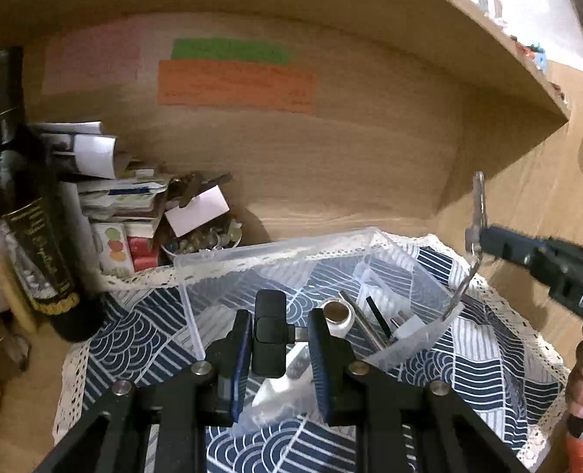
The depth at the black mic at <271, 330> is 4.6 inches.
Of the bin at <281, 248> and the point at <351, 125>, the one sitting further away is the point at <351, 125>.
From the viewpoint of this photo, the point at <406, 299> is 12.1 inches away.
The image puts the point at <370, 357> at a depth of 6.8 inches.
The point at <464, 345> has a depth from the camera of 11.0 inches.
Given the point at <151, 297> and the point at <390, 168>, the farther one from the lens is the point at <390, 168>.
Seen from the camera, the point at <89, 280> lies at a depth of 8.9 inches.
